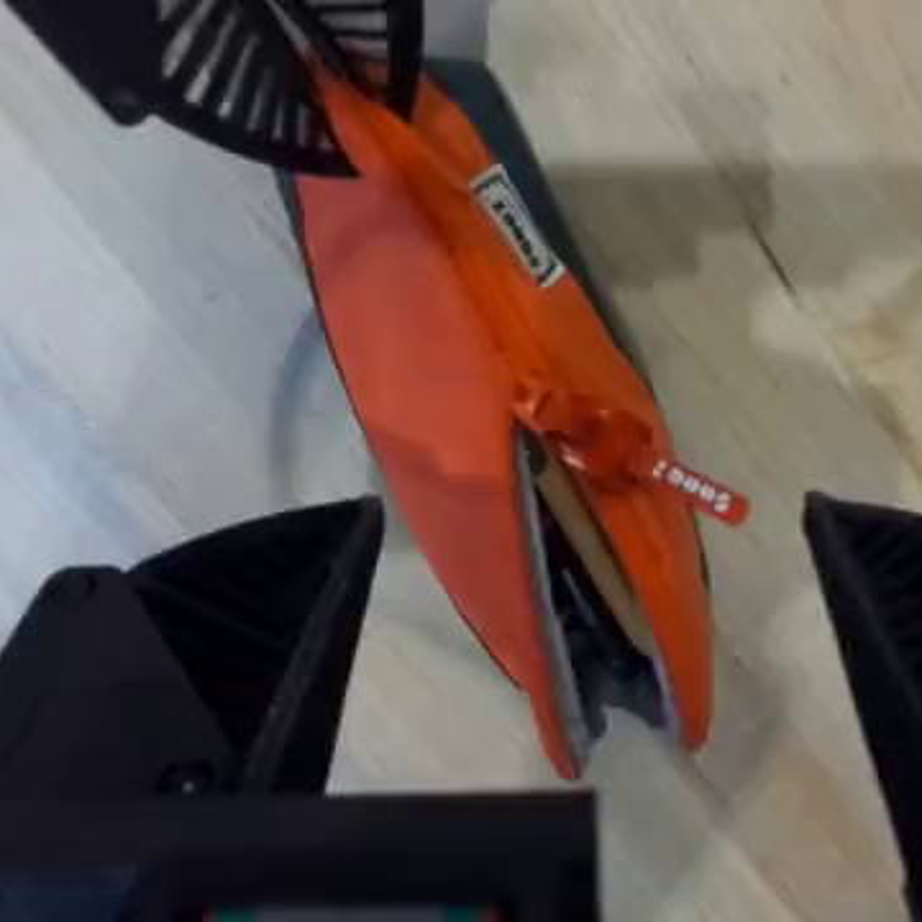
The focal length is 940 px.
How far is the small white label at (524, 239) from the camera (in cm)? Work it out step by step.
True span ≈ 3.4 cm
Endpoints: (483, 171), (551, 283)
Span in the image = √((551 − 483)² + (283 − 171)²) = 131 px
Distance = focal length × true span ÷ span in the image = 940 × 3.4 ÷ 131 = 24.4 cm
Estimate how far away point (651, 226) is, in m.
0.318
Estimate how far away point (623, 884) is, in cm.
38.2
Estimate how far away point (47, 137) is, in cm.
30.5
